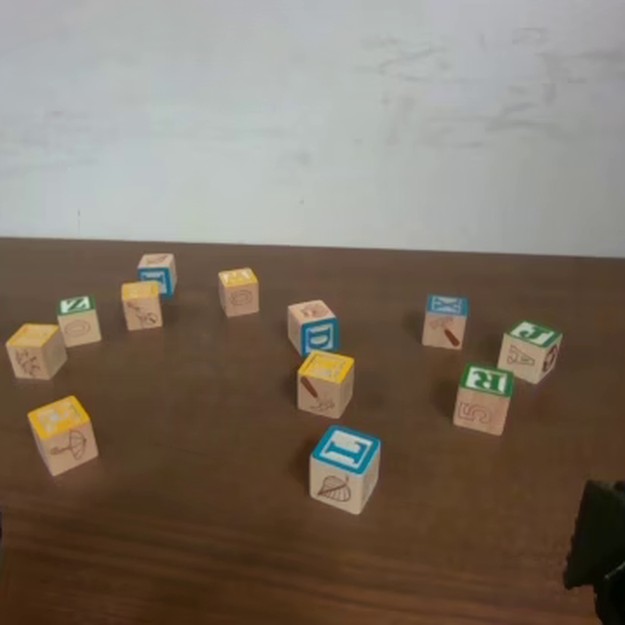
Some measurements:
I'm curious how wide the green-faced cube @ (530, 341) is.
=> Looks like 3.9 cm.
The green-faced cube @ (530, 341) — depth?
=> Looks like 40.9 cm.
